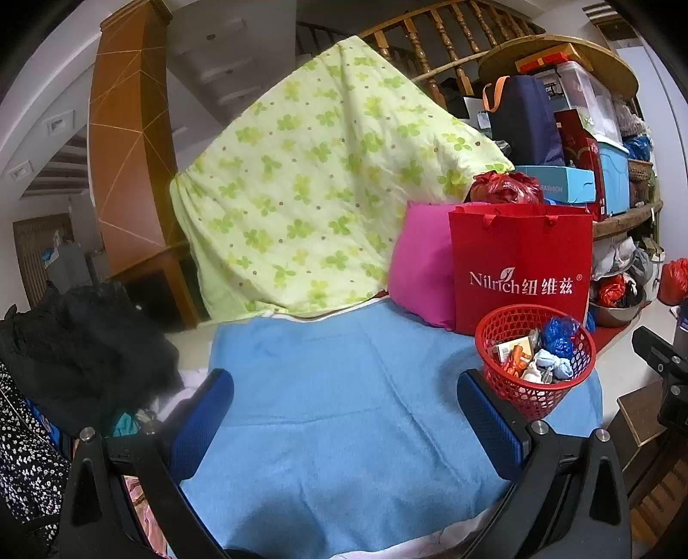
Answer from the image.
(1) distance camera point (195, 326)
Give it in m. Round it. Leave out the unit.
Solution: 1.05
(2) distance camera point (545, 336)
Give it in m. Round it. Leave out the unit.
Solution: 0.39
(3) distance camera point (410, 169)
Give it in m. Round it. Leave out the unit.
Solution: 0.87
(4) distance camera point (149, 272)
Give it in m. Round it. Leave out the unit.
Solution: 0.95
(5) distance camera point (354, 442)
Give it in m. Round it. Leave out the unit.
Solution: 0.43
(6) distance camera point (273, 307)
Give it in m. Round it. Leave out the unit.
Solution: 1.08
